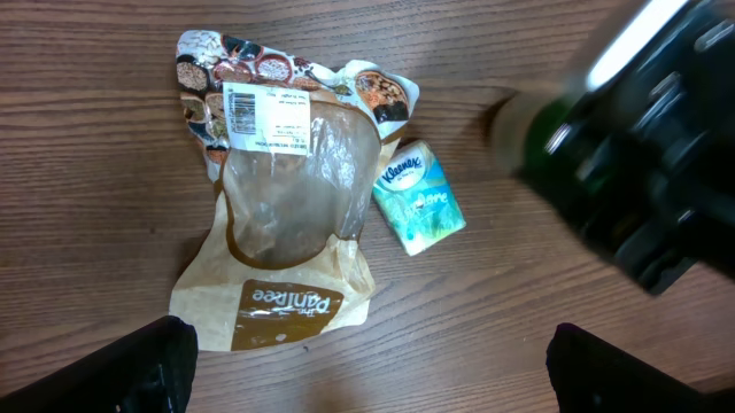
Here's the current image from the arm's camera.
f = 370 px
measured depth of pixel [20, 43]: 22.4 centimeters
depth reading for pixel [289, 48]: 25.8 centimeters
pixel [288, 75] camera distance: 21.8 centimeters
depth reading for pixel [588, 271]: 37.0 centimeters
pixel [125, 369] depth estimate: 7.3 centimeters
